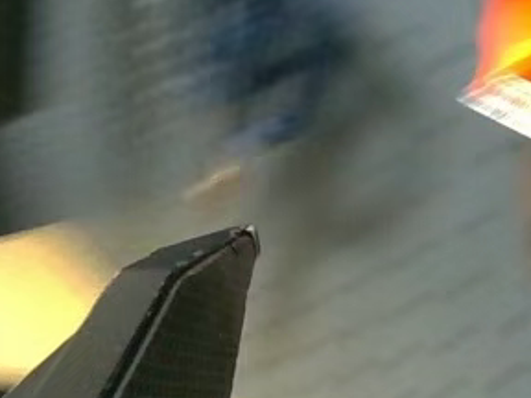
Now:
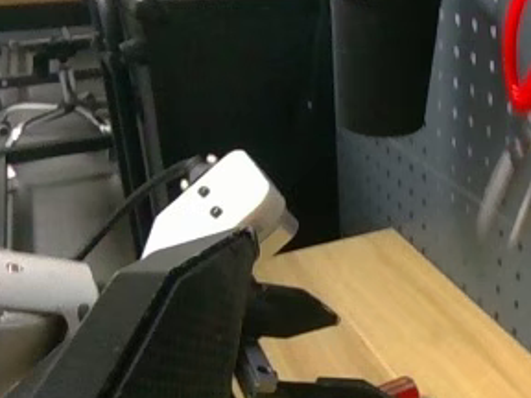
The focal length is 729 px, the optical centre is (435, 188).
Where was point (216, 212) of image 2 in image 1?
out of view
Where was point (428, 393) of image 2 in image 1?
out of view
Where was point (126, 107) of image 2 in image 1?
out of view
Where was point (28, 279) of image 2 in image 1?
out of view
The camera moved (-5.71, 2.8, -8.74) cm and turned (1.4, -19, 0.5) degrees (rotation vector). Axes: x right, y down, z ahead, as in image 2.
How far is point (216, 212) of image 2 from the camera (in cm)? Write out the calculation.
Match in image 1: out of view, so can't triangulate
Depth by eye ≈ 31.1 cm
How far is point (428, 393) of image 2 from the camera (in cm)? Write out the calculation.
Match in image 1: out of view, so can't triangulate
Depth by eye ≈ 48.3 cm
